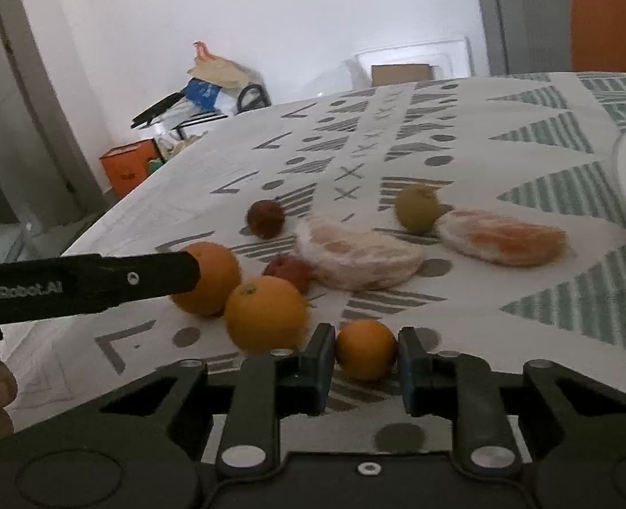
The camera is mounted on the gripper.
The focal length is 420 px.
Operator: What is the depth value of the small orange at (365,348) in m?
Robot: 0.12 m
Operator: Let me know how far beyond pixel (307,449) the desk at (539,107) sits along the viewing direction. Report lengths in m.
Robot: 0.15 m
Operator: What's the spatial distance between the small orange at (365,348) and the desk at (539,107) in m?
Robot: 0.29 m
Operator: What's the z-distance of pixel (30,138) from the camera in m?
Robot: 2.28 m
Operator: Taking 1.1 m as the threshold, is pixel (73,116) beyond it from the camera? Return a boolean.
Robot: True
